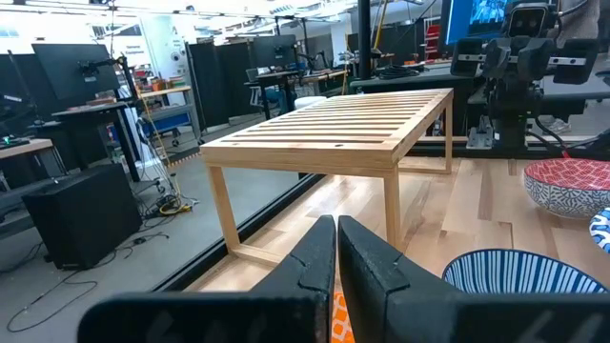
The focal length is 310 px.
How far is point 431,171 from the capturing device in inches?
24.88

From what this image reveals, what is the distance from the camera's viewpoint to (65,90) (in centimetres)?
238.5

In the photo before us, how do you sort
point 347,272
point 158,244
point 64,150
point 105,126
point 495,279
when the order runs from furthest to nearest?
point 105,126, point 64,150, point 158,244, point 495,279, point 347,272

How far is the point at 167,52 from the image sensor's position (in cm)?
479.2

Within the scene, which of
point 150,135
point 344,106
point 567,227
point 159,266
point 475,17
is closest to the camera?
point 567,227

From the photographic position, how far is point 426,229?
439mm

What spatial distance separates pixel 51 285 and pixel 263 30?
4.181m

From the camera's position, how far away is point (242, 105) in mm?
5609

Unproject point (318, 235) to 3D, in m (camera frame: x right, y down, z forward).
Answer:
(0.003, 0.017, 0.087)

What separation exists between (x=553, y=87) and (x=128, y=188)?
2.608 m

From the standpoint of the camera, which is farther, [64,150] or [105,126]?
[105,126]

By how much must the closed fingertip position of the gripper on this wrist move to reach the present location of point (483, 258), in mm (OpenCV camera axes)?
(155, 59, 177)

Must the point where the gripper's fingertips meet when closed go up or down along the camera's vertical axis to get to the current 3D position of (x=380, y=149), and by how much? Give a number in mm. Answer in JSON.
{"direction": "up", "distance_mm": 42}

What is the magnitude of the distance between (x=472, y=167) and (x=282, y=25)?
178.41 inches

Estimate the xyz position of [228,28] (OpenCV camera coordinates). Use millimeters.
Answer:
(-1251, -2312, 4837)

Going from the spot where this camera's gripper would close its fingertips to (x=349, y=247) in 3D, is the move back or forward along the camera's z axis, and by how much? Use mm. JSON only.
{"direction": "back", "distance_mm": 25}

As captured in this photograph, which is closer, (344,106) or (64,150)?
(344,106)

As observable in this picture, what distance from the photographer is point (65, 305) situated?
1.689 meters

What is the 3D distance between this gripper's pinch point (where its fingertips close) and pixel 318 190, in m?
0.518

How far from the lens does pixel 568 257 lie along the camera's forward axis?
0.344 metres

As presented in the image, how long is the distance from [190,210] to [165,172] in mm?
871

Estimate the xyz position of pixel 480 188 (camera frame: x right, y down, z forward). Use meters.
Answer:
(0.300, 0.023, 0.532)

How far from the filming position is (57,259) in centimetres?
201.3

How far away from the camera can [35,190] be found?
6.852 feet

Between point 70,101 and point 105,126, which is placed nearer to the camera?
point 70,101

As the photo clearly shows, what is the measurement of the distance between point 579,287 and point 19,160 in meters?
3.043

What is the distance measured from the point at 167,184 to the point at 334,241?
11.681 ft
